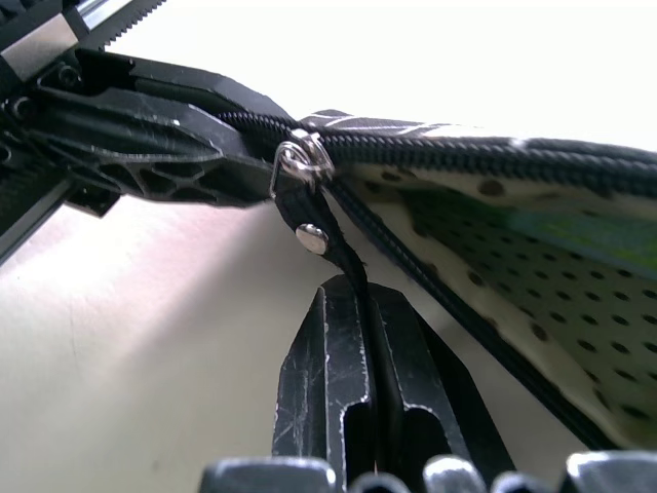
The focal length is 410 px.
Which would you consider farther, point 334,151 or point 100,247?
point 100,247

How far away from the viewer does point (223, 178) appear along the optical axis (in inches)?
3.24

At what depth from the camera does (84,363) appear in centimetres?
13.0

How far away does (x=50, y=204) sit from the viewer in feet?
0.348

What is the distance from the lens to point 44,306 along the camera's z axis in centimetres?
14.6

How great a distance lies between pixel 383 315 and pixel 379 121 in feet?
0.119

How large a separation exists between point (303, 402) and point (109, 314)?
0.105 m

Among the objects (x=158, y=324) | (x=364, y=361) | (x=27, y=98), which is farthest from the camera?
(x=158, y=324)

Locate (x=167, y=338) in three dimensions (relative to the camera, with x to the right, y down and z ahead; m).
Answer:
(-0.049, 0.029, 0.127)

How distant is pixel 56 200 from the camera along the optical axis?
4.22 inches

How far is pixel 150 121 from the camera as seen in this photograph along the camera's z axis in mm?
85

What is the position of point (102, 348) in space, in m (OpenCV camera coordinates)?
(-0.072, 0.034, 0.132)

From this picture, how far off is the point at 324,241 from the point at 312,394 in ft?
0.098

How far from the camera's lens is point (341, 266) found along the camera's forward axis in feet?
0.270

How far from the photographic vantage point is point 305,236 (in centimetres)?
8.0

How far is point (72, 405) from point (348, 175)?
113mm

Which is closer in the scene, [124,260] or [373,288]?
[373,288]

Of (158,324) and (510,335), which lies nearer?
(510,335)

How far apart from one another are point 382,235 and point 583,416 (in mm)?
46

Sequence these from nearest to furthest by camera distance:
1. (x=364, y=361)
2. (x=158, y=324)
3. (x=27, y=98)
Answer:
1. (x=364, y=361)
2. (x=27, y=98)
3. (x=158, y=324)

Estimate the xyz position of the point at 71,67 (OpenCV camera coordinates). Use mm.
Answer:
(-61, -43, 97)

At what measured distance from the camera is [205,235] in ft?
0.479

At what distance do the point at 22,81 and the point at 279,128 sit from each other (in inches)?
2.49
